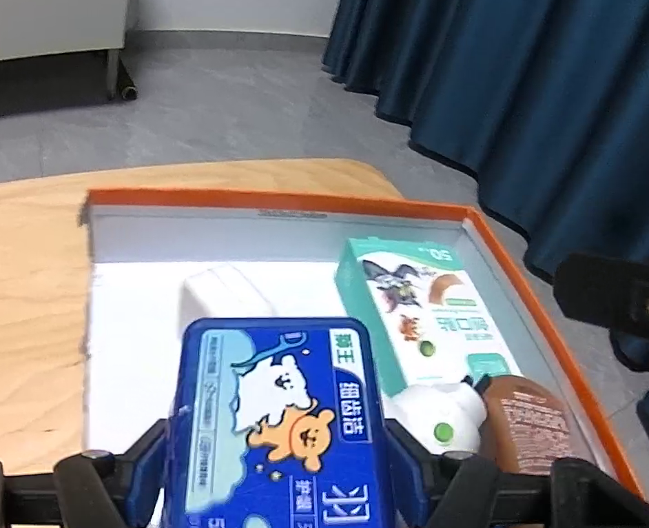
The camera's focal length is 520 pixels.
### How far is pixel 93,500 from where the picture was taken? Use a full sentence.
Seen from the camera, pixel 93,500 lies at a depth of 8 cm.

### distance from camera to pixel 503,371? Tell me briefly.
Judging by eye, pixel 503,371 is 25 cm from the camera.

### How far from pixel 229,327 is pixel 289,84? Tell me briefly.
The distance separating pixel 289,84 and pixel 229,327 is roughly 146 cm.

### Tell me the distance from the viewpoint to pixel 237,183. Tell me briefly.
Looking through the camera, pixel 237,183 is about 37 cm away.

